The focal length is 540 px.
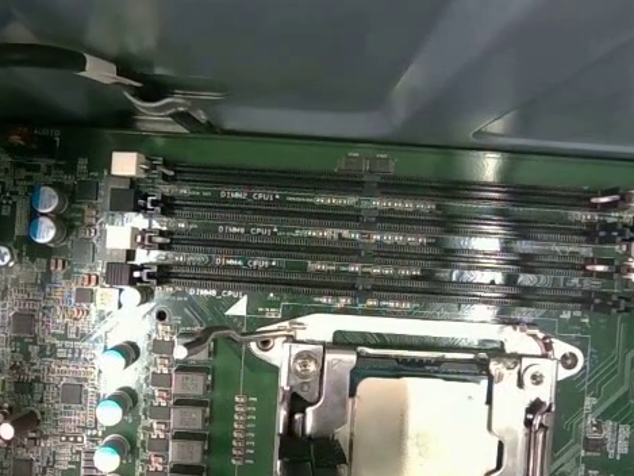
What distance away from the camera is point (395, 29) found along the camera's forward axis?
0.10 m

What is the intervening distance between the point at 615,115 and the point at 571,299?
61 millimetres

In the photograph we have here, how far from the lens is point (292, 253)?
16.6cm

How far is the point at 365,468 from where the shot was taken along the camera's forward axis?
160mm

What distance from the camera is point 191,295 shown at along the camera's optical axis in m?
0.16

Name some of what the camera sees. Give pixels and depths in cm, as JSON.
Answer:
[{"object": "cpu", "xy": [427, 433], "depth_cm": 16.0}]

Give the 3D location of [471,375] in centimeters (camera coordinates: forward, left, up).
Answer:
(16.3, -4.6, -4.1)

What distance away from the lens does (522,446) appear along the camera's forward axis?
164 mm

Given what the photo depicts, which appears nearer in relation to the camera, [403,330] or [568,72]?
[568,72]

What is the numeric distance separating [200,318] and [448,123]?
92 mm

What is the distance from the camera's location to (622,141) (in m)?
0.16

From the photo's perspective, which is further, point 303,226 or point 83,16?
point 303,226

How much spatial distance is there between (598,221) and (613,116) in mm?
43

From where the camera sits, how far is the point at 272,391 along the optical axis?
0.541 ft

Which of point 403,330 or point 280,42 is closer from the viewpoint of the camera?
point 280,42

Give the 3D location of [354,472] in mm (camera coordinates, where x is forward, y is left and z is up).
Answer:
(160, -11, -71)

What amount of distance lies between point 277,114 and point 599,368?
12.8 cm

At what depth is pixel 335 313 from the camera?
167mm
